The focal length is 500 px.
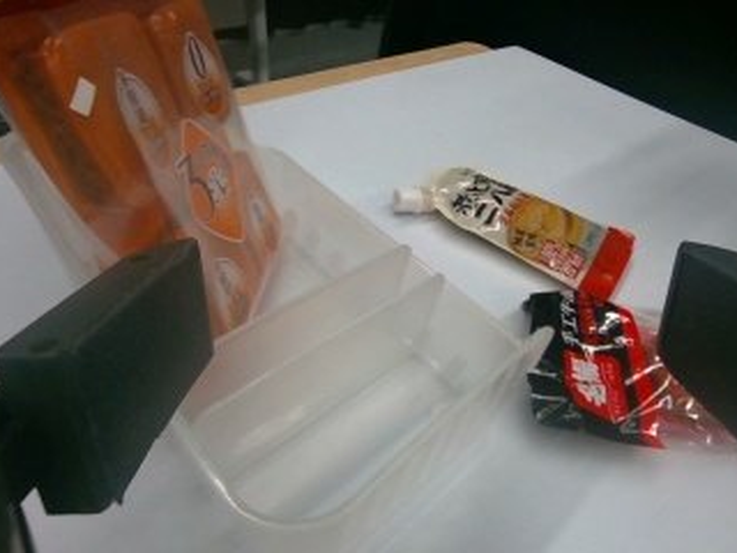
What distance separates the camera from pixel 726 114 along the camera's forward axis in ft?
2.13

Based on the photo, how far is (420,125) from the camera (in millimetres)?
481

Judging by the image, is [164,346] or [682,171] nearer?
[164,346]

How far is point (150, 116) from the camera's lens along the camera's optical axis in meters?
0.19

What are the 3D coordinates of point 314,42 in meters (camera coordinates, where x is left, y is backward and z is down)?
(0.252, -2.373, -1.102)

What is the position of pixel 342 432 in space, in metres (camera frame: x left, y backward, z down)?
(0.013, -0.244, 0.076)

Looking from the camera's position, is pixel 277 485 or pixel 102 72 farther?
pixel 277 485

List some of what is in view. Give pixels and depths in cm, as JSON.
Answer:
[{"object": "bin", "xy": [376, 381], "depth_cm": 26.5}, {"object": "bag", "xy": [134, 127], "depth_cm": 17.7}]

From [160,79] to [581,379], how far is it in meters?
0.24

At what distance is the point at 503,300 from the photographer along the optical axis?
31.7cm

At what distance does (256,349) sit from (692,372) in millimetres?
172

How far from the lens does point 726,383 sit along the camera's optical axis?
7.0cm

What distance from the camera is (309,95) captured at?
1.657 ft

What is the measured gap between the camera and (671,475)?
238mm

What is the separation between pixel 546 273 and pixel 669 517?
15.7cm

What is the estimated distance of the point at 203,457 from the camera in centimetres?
13.8

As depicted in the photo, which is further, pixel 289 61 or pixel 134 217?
pixel 289 61
